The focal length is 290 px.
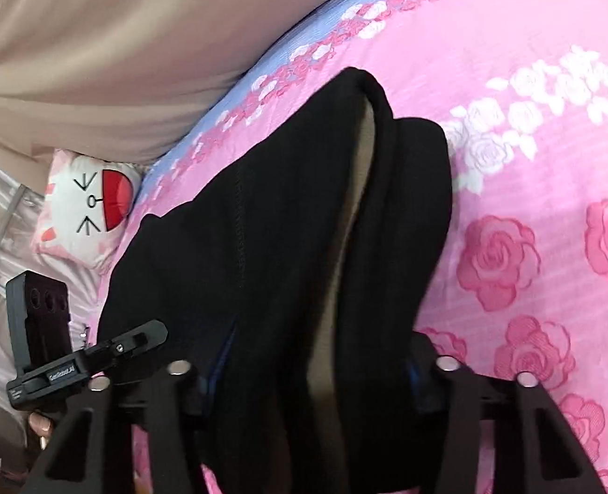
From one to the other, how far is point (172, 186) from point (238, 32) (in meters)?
0.31

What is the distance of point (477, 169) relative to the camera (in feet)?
0.37

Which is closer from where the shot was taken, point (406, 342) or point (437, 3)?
point (406, 342)

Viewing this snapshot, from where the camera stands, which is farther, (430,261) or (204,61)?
(204,61)

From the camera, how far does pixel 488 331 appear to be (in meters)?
0.09

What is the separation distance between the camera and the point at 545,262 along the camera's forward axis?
3.11 inches

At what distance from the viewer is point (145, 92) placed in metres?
0.46

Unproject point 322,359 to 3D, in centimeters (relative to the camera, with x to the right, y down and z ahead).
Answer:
(0.6, 4.2, 10.0)

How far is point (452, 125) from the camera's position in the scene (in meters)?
0.13

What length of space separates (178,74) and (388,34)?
39.7 cm

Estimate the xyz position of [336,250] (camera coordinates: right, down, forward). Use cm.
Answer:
(1.2, 0.1, 10.9)

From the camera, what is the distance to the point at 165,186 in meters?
0.56

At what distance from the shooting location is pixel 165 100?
1.673 feet

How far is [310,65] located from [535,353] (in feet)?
1.18

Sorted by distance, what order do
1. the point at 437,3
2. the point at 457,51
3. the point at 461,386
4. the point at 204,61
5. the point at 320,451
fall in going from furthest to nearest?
the point at 204,61
the point at 437,3
the point at 457,51
the point at 320,451
the point at 461,386

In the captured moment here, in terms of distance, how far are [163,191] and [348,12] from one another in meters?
0.49

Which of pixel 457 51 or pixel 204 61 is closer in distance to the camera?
pixel 457 51

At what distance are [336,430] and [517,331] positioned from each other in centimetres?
7.4

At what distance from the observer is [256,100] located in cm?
38.8

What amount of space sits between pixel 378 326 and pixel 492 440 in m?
0.06

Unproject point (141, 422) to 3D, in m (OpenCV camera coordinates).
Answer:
(-0.049, 0.053, 0.065)

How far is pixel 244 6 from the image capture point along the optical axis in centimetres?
30.8

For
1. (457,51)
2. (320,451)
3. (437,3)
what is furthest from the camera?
(437,3)
